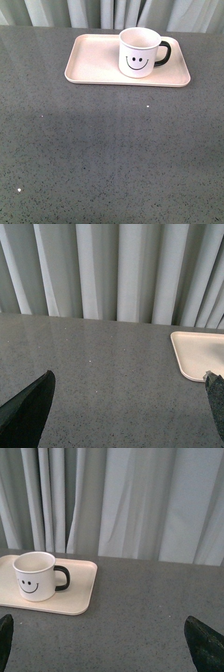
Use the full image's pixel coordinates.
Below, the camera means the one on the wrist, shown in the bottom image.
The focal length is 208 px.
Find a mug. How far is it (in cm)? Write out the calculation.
Location: (36, 576)
Opposite edges: (17, 581), (66, 568)
Apparent span = √((66 - 17)² + (581 - 568)²) = 51 px
Real span ≈ 11.1 cm
Distance = focal length · real span / apparent span = 208 · 11.1 / 51 = 45.3 cm
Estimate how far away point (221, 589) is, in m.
0.526
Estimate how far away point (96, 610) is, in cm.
45.9
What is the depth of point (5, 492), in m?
0.623
